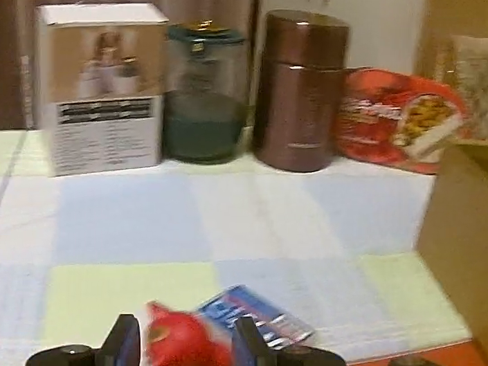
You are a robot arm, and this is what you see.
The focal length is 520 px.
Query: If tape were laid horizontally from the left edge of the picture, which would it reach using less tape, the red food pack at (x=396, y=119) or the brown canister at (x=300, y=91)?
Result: The brown canister
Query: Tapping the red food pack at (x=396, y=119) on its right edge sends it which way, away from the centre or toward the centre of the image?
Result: Toward the centre
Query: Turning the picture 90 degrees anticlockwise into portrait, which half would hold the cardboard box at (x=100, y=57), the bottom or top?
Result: Bottom
